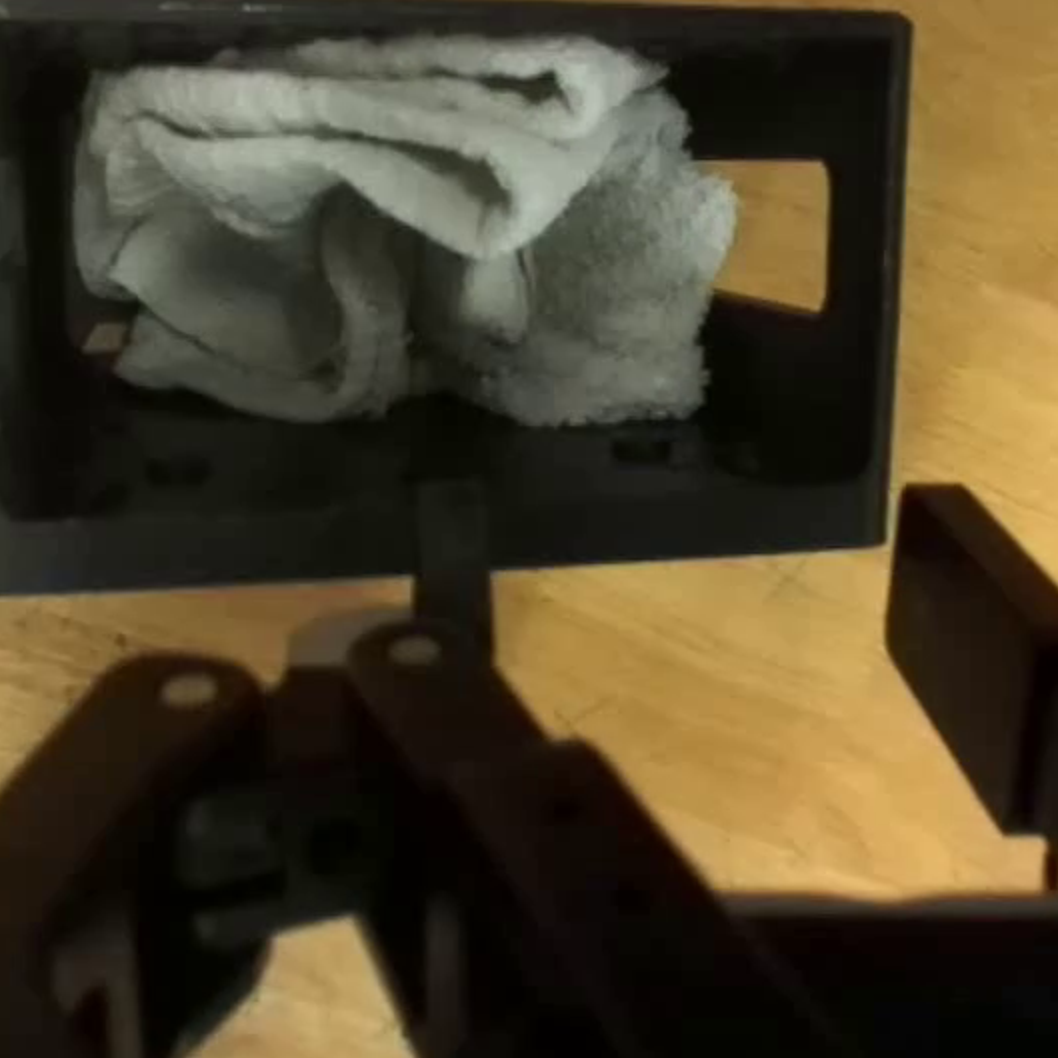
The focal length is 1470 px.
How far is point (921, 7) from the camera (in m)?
0.350
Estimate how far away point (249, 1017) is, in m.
0.354
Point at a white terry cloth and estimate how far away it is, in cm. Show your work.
Location: (341, 235)
Edge pixels: (75, 231), (733, 231)
Span in the image = 733 - 75 = 658 px
Physical span ~ 11.2 cm
Depth = focal length * physical span / span in the image = 1470 * 11.2 / 658 = 25.0 cm
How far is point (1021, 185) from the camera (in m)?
0.363
